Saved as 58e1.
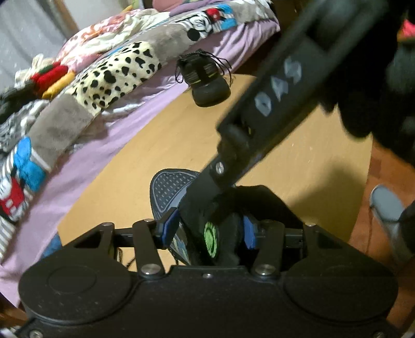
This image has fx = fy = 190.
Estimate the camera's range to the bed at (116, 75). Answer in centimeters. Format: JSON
{"result_cm": 46.6}
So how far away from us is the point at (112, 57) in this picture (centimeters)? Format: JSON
{"result_cm": 47.8}
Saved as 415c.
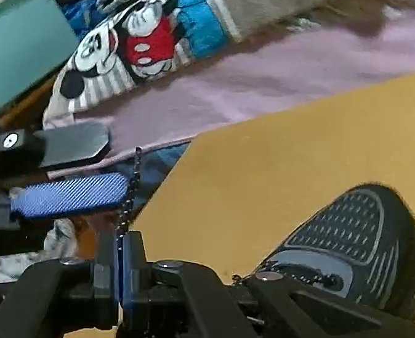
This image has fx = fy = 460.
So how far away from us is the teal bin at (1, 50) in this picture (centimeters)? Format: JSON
{"result_cm": 125.6}
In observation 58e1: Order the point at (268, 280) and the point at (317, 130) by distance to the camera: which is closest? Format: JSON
{"result": "point at (268, 280)"}
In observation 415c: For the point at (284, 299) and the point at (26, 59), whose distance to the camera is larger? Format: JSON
{"result": "point at (26, 59)"}
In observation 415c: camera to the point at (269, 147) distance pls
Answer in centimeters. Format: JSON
{"result_cm": 52.6}
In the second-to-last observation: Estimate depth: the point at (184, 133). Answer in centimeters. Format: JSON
{"result_cm": 40.8}
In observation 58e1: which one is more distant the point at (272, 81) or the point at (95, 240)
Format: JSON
{"result": "point at (95, 240)"}
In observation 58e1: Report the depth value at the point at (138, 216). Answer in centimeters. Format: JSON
{"result_cm": 30.5}
